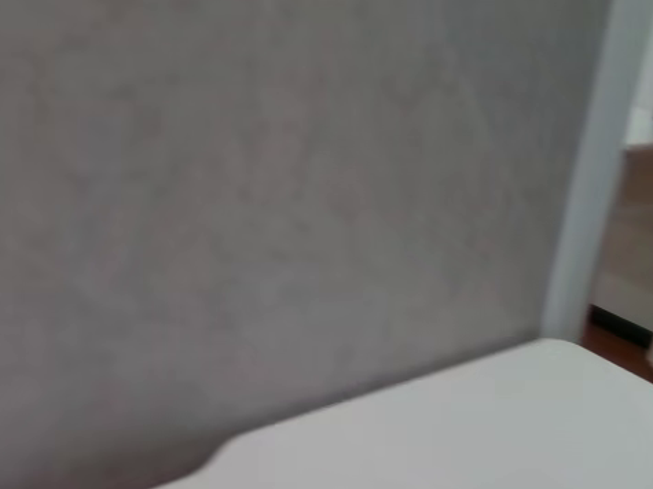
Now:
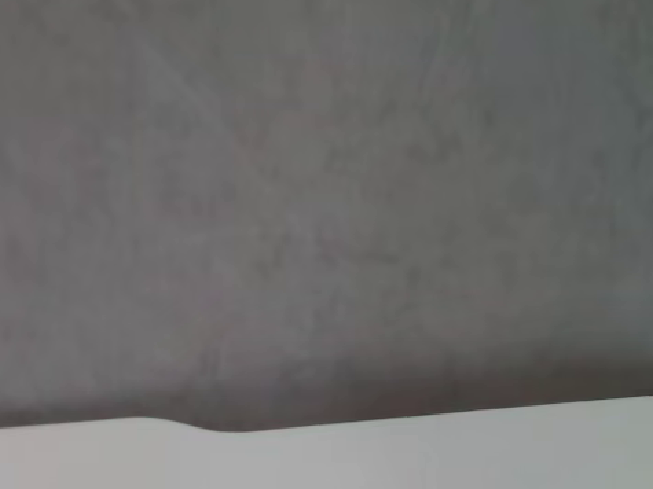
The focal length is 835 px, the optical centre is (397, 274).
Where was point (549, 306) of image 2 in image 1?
[22, 415]
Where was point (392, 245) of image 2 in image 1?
out of view
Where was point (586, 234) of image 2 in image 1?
[48, 328]
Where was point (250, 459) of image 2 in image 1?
out of view
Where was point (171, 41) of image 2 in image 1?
out of view
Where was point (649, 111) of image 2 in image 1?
[89, 187]
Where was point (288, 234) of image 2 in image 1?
out of view
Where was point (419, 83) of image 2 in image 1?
out of view
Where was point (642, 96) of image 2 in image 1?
[74, 172]
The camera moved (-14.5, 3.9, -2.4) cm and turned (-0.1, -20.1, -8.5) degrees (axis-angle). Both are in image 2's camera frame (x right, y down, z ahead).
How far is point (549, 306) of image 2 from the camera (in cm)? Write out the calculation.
Same point in image 1: (22, 415)
Lens distortion: small
Without the rotation = (22, 415) rotated by (0.1, 20.1, 8.5) degrees = (322, 370)
Shift in x = 322 − 549 = -227 px
Pixels from centre = 322 − 397 = -75 px
Depth = (focal length × move right − pixels from centre × move ahead) / shift = (835 × (-14.5) − (-75) × (-2.4)) / (-227) = (-12107.5 − 180) / (-227) = -12287.5 / (-227) = 54.1 cm
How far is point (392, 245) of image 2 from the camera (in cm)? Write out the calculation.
Same point in image 1: out of view, so can't triangulate
Estimated depth ≈ 48.7 cm
